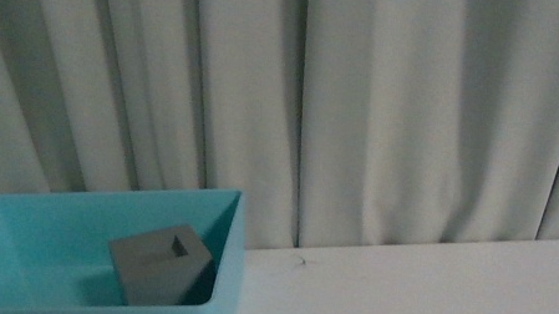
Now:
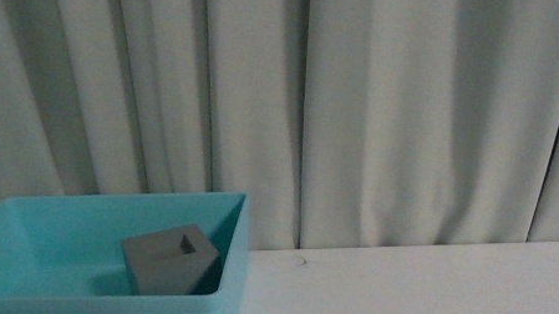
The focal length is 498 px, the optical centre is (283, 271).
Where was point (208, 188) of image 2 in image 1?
[201, 185]
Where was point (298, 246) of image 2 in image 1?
[296, 244]
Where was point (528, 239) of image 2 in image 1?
[538, 237]
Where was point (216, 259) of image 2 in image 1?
[209, 263]
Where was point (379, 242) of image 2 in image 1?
[381, 240]
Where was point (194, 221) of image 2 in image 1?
[187, 220]
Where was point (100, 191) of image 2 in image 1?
[87, 187]
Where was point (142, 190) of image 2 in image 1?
[132, 186]
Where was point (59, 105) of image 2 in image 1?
[41, 96]
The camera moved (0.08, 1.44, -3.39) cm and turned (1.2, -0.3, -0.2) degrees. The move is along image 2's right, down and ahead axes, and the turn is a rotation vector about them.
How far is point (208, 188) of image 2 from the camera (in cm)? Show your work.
Same point in image 1: (201, 185)
Lens distortion: small
With the camera's turn undone = (201, 185) rotated by (-1.2, 0.3, 0.2) degrees = (204, 195)
Shift in y = 195 - 188 = 7 px, too small to triangulate
Depth ~ 65.9 cm
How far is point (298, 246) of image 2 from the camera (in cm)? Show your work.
Same point in image 1: (296, 244)
Lens distortion: small
With the camera's turn undone = (296, 244) rotated by (-1.2, 0.3, 0.2) degrees = (299, 254)
Shift in y = 254 - 246 = 8 px, too small to triangulate
Depth ~ 71.5 cm
